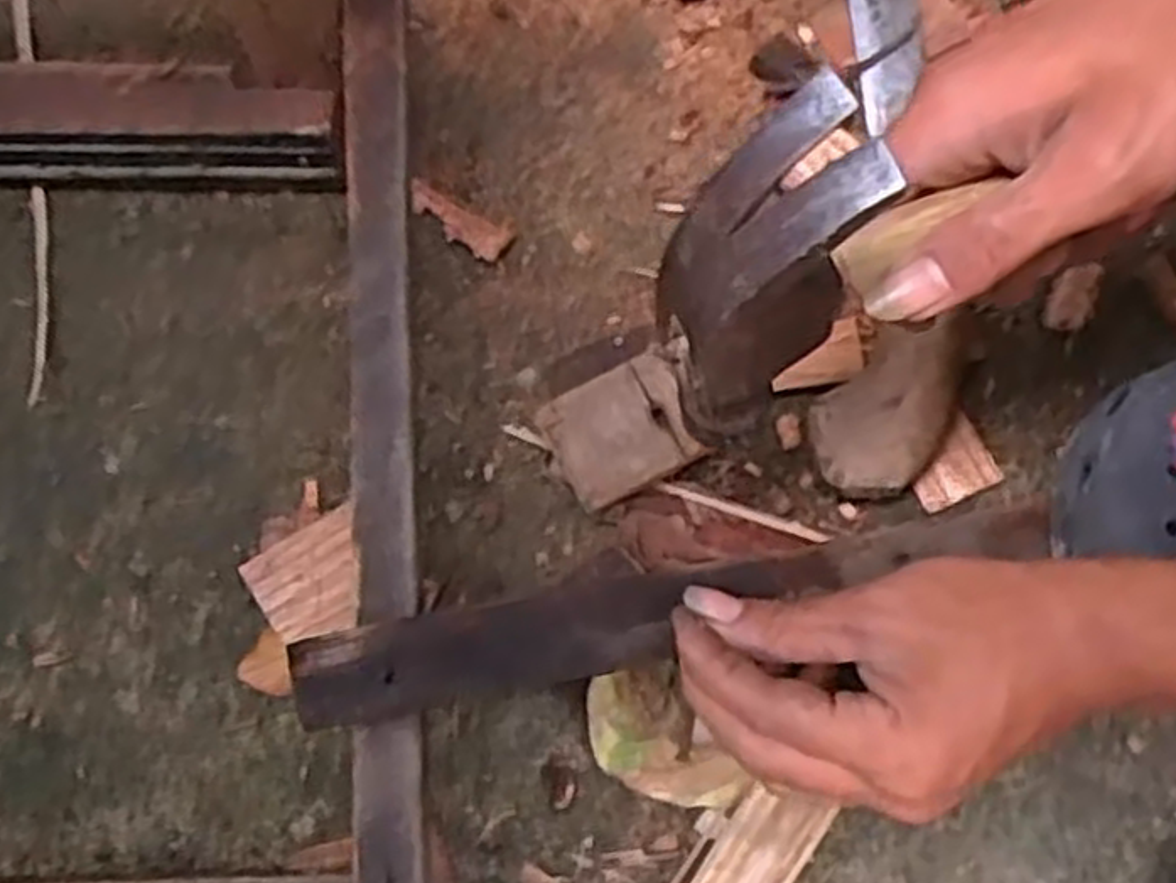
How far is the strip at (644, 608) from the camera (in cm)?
40.7
